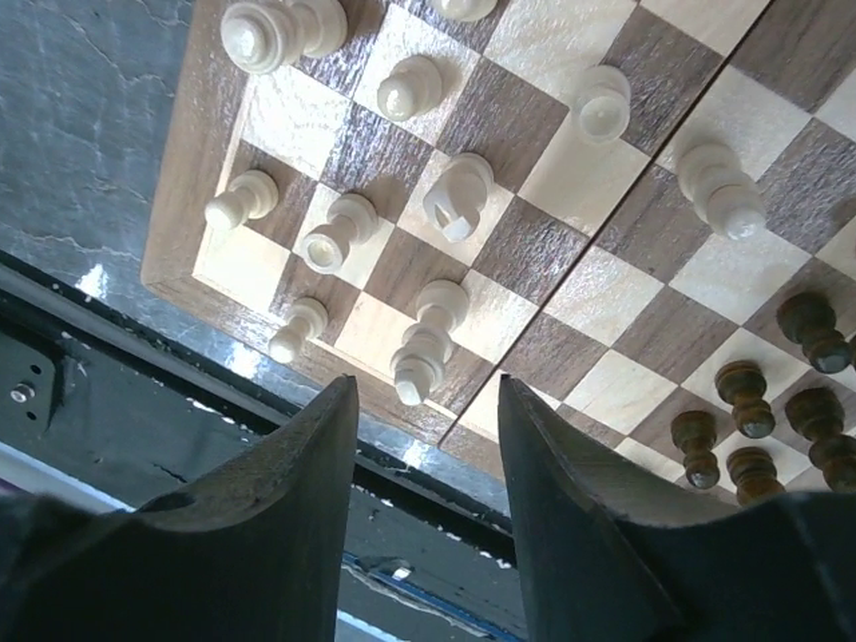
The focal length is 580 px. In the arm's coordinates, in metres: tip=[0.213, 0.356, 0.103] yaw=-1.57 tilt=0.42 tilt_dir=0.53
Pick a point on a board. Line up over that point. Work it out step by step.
Board: pixel (848, 90)
Going straight down, the gripper lands at: (468, 282)
Offset right in the image ≈ 0.100 m
Offset up in the image ≈ 0.067 m
Image right, in the arm's axes = (cos(yaw), sin(yaw)) = (cos(-1.57), sin(-1.57)) = (0.001, -1.000)
Image up, in the arm's axes = (-sin(yaw), cos(yaw)) = (1.000, 0.001)
Move = offset right × image right + offset up × image up = 0.100 × (0.001, -1.000) + 0.067 × (1.000, 0.001) = (0.067, -0.100) m
Goal = tip + move = (0.213, 0.356) + (0.067, -0.100) = (0.280, 0.256) m
Distance to move = √(0.067² + (-0.100)²) = 0.120 m
Lined up before the move (within 0.02 m)? 0.120 ≥ 0.02, so no
